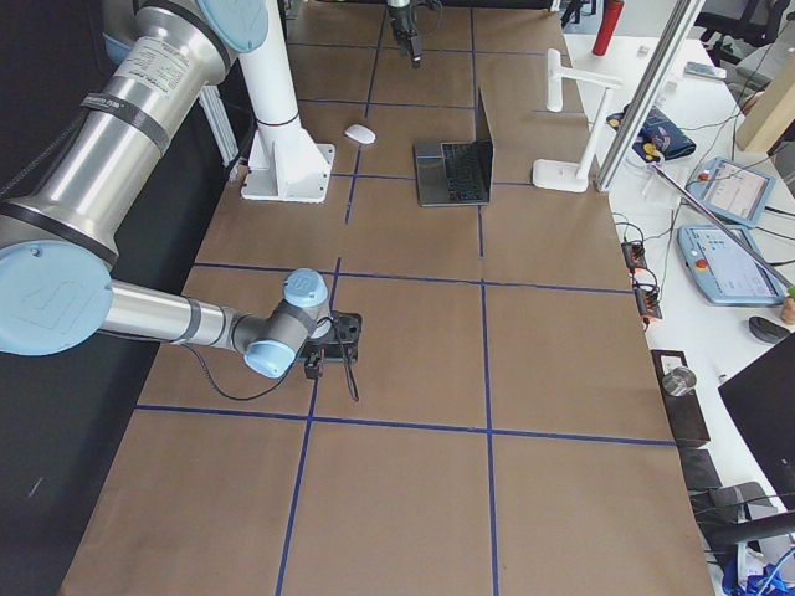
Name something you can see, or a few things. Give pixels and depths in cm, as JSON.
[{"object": "grey laptop", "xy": [461, 171], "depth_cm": 149.3}, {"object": "black monitor corner", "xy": [760, 397], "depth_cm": 90.0}, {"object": "black desk mouse", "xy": [763, 329], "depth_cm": 124.9}, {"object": "blue space pattern pouch", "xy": [658, 138], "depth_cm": 171.9}, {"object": "aluminium frame post", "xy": [681, 20], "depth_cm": 102.0}, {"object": "white desk lamp", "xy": [547, 175], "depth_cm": 145.3}]
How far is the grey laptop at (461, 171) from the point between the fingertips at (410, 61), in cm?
36.6
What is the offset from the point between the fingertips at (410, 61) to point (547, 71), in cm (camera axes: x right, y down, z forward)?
35.6, 11.6, -17.8
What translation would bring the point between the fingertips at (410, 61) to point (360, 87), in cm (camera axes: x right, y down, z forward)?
-18.1, -9.4, 38.9
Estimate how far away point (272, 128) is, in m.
1.290
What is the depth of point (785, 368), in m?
0.834
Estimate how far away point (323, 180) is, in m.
1.450
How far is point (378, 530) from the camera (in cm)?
89.5
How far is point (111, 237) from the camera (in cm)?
50.5
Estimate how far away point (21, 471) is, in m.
0.839
